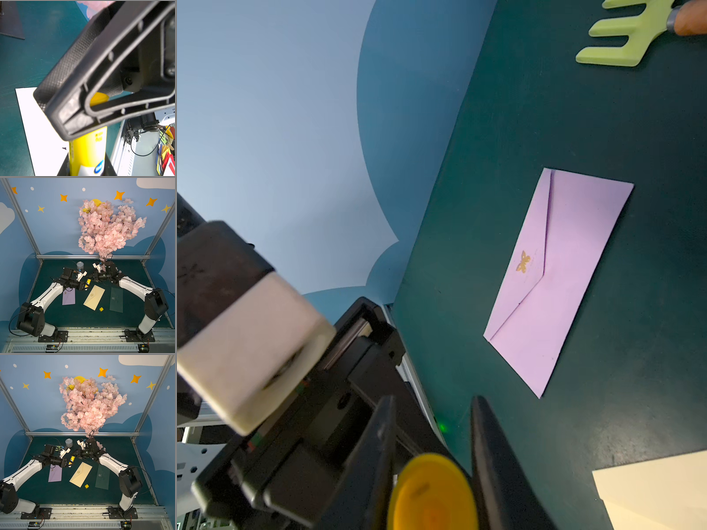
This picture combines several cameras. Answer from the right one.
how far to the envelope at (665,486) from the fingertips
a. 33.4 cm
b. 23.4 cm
b

